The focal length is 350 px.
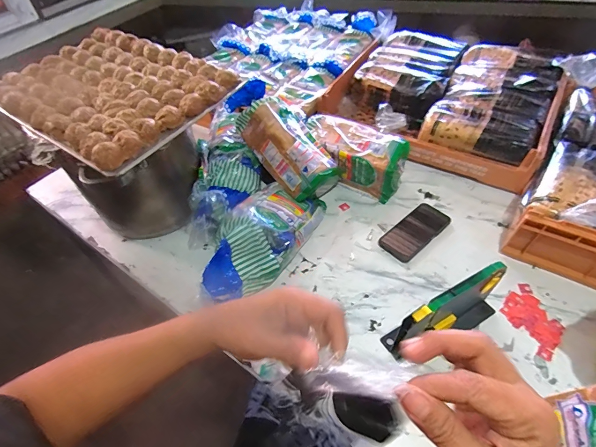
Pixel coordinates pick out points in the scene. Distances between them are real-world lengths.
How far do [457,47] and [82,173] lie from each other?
1137 millimetres

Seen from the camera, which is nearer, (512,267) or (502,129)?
(512,267)

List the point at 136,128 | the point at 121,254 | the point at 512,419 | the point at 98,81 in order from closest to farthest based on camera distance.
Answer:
the point at 512,419, the point at 136,128, the point at 98,81, the point at 121,254

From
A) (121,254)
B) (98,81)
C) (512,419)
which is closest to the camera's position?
(512,419)

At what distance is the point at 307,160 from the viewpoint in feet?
2.60

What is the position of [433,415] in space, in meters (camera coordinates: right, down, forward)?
(0.076, 0.109, 0.197)

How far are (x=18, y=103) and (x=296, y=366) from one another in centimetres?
75.2

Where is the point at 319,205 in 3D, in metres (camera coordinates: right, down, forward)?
(0.051, -0.044, 0.851)

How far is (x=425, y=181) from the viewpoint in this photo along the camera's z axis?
2.993 feet

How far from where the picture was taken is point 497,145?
83.7cm

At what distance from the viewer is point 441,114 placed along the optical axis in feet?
2.92

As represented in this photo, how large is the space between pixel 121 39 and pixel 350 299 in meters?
0.78

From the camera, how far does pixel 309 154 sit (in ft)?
2.58

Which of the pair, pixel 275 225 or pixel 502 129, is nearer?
pixel 275 225

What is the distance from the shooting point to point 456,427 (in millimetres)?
193

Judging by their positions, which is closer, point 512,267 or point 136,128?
point 136,128

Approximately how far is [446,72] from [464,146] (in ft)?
0.99

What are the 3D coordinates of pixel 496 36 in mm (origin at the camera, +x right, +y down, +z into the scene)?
(1028, -972, 1899)

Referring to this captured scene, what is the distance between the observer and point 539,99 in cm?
91.9

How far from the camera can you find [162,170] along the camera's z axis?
80.2 cm

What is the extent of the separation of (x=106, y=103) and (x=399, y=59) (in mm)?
855

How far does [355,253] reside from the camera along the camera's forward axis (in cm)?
77.5

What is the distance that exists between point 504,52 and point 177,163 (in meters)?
1.00
